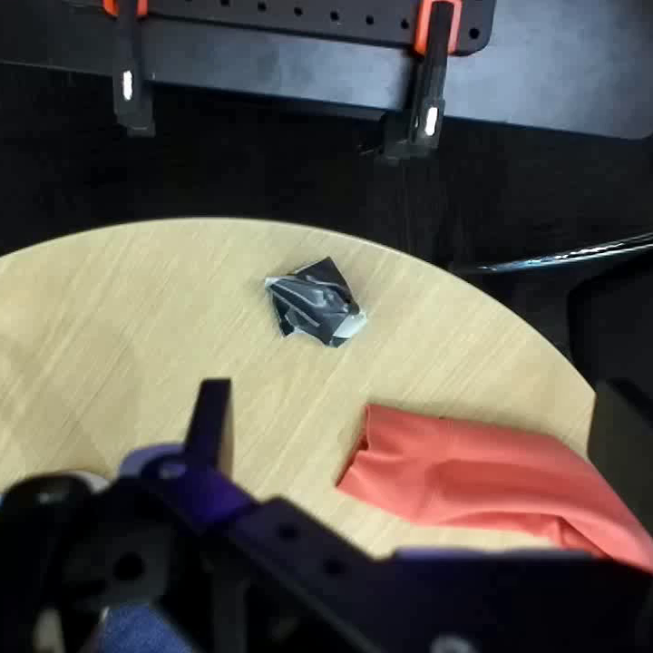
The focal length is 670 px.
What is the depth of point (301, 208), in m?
1.356
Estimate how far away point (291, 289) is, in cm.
53.9
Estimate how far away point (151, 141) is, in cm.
129.3
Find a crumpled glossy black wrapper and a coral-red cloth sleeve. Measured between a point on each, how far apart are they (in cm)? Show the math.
Crumpled glossy black wrapper: at (320, 304), depth: about 54.0 cm
Coral-red cloth sleeve: at (470, 472), depth: about 58.9 cm
Difference in the image plane: about 20.0 cm
Depth difference = 58.9 - 54.0 = 4.9 cm
Total distance = sqrt(difference in the image plane^2 + depth difference^2) = sqrt(20.0^2 + 4.9^2) = 20.6 cm
